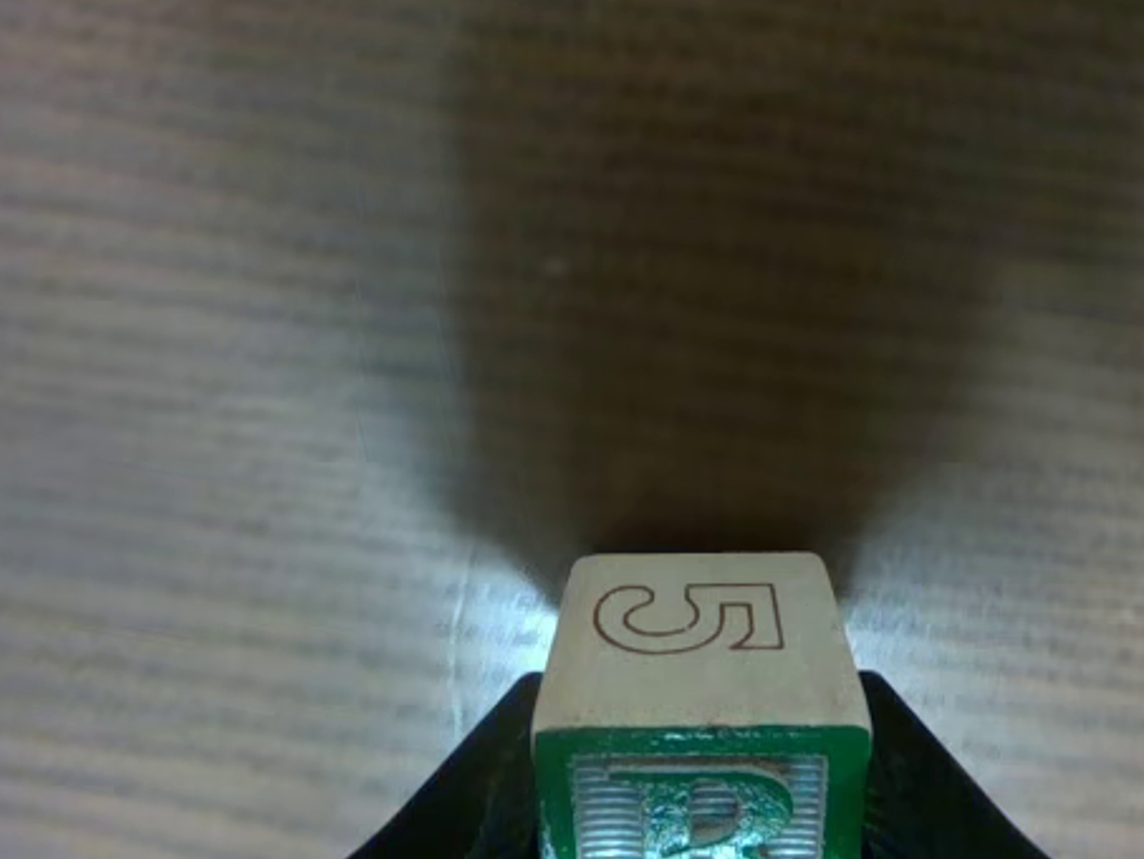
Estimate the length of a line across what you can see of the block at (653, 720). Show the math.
True size ≈ 3.0 cm
Edge pixels: (534, 720), (867, 720)
Apparent size = 867 − 534 = 333 px
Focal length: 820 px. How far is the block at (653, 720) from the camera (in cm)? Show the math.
Distance from the camera = focal length × true size ÷ apparent size = 820 × 3.0 ÷ 333 = 7.4 cm
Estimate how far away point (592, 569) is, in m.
0.10
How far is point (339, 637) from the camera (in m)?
0.11
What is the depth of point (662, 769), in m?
0.07
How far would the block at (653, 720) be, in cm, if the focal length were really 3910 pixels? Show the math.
Distance from the camera = focal length × true size ÷ apparent size = 3910 × 3.0 ÷ 333 = 35.2 cm
